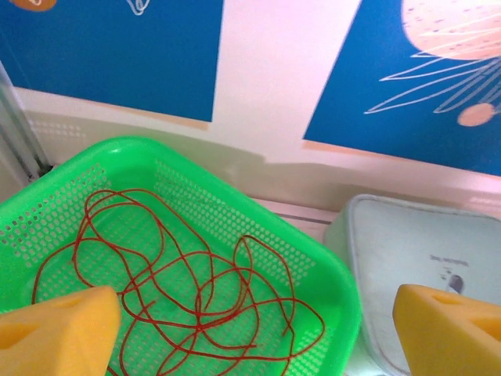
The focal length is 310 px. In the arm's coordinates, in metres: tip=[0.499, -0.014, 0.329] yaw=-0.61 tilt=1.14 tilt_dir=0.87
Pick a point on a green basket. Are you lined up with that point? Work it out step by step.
Green basket: at (141, 145)
Spot straight below the gripper: below the picture
Gap right in the picture ≈ -0.110 m
Gap up in the picture ≈ 0.264 m
Picture right, in the arm's axes = (cos(yaw), sin(yaw)) = (cos(-0.61), sin(-0.61)) = (0.820, -0.573)
Picture up, in the arm's axes = (-sin(yaw), cos(yaw)) = (0.573, 0.820)
Move = gap right * picture right + gap up * picture up = -0.110 * (0.820, -0.573) + 0.264 * (0.573, 0.820) = (0.061, 0.280) m
New position = tip + move = (0.499, -0.014) + (0.061, 0.280) = (0.560, 0.266) m
Length of the move = sqrt(0.061^2 + 0.280^2) = 0.287 m
Lined up (within 0.02 m)? 0.287 >= 0.02, so no
